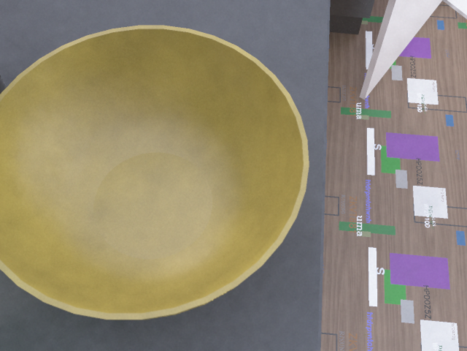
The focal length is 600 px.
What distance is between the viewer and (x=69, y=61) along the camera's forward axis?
1.224 ft

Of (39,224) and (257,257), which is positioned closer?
(257,257)

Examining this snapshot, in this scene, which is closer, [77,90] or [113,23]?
[77,90]

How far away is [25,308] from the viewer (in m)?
0.355

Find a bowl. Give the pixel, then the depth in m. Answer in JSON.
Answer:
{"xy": [145, 172], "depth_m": 0.396}

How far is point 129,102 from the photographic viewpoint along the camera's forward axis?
401mm

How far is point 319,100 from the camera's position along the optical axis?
429 millimetres

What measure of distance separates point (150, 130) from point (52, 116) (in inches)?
2.55

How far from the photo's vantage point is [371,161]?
53.10 inches

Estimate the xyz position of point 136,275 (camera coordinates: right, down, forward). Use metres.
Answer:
(-0.058, 0.060, 0.358)

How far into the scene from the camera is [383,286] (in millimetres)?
1207

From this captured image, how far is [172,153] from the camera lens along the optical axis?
403 millimetres

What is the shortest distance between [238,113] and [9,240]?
159mm

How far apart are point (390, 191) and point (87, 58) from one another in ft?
3.401

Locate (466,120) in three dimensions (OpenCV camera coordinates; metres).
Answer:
(0.549, -0.130, 1.404)

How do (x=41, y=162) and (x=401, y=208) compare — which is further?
(x=401, y=208)

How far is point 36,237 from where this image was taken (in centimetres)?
34.9
